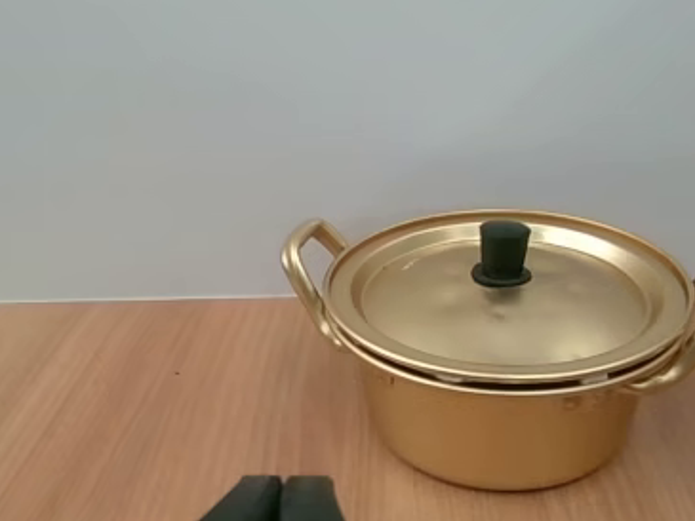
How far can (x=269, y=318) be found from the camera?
18.86 inches

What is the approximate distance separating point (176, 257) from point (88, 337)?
78 mm

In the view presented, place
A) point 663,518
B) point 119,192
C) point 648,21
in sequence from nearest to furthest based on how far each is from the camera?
1. point 663,518
2. point 648,21
3. point 119,192

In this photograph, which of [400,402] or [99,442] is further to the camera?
[99,442]

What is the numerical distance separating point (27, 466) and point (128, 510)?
2.65 inches

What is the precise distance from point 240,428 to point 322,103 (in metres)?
0.202

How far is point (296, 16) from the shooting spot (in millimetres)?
437

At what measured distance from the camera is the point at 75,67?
0.455 meters

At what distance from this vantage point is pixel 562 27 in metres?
0.430

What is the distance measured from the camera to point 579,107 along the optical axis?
0.448m

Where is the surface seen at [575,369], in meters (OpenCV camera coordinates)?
(0.087, 0.042, 0.278)

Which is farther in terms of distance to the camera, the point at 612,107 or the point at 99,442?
the point at 612,107

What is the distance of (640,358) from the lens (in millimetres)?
282

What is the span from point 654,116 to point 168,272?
32.7 cm

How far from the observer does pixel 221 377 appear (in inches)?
16.50

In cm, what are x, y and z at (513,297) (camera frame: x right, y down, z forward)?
(7.2, 1.7, 32.3)

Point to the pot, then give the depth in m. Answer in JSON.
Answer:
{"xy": [505, 383], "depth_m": 0.278}

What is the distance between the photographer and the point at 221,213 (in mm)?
491
